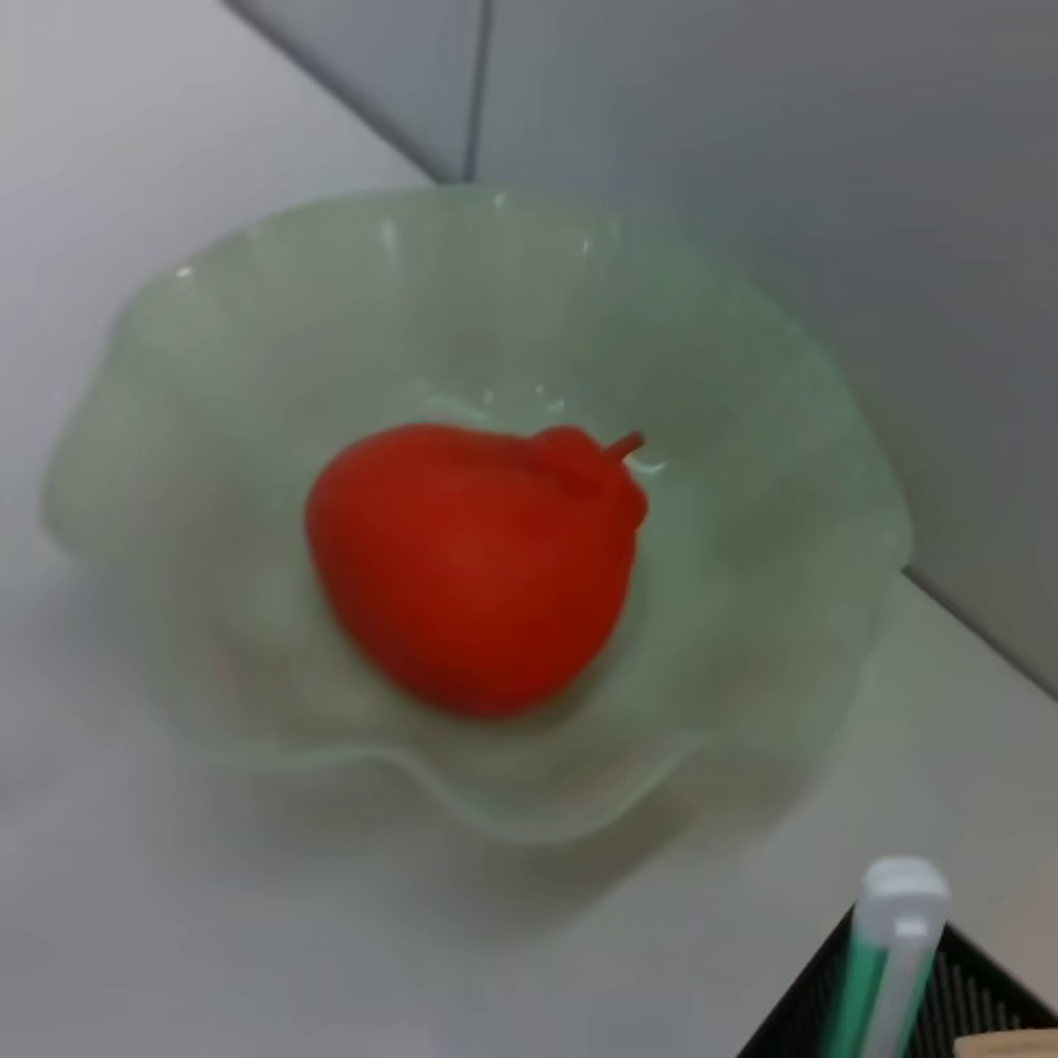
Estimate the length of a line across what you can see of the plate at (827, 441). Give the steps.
Real size ≈ 21.3 cm
Edge pixels: (89, 386), (880, 625)
Apparent size = √((880 - 89)² + (625 - 386)²) = 826 px
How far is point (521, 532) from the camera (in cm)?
32.9
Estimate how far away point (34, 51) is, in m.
0.500
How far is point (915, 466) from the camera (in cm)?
41.4
